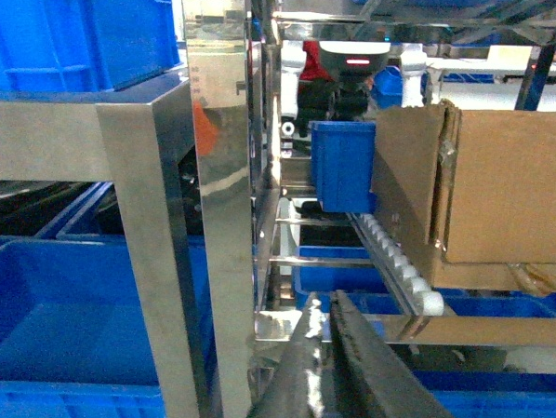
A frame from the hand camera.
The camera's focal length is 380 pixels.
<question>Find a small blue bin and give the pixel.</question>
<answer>(342, 165)</answer>
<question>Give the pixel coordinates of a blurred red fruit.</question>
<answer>The camera can't see the blurred red fruit from here.</answer>
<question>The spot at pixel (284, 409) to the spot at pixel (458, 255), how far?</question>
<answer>382 millimeters or so.</answer>
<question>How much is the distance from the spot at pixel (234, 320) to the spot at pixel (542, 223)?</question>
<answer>Roughly 332 millimeters.</answer>
